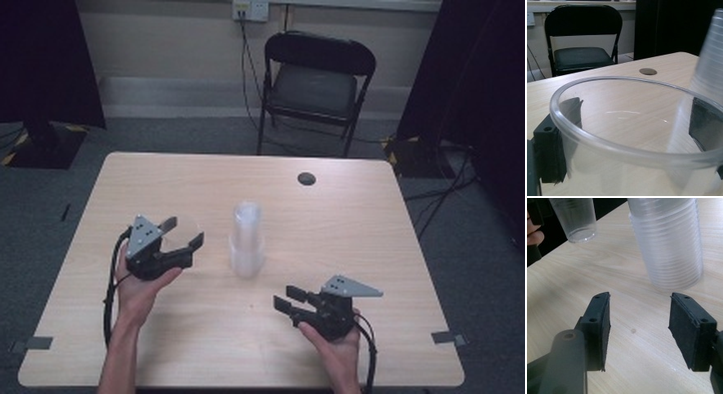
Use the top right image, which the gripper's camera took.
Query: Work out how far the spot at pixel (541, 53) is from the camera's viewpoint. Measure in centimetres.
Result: Close to 130.8cm.
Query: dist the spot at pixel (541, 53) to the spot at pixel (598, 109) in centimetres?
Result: It comes to 135.9cm.
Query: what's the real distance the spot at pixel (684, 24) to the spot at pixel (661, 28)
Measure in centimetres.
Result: Approximately 24.0cm.
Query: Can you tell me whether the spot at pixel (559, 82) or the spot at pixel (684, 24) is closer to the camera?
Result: The spot at pixel (559, 82), by the look of it.
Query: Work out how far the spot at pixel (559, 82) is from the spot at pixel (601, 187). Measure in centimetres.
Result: Best guess: 37.5cm.
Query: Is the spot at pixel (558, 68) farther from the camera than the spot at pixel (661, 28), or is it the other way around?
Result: The spot at pixel (661, 28) is further.
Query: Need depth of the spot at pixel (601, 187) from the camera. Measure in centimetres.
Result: 6.5cm from the camera.
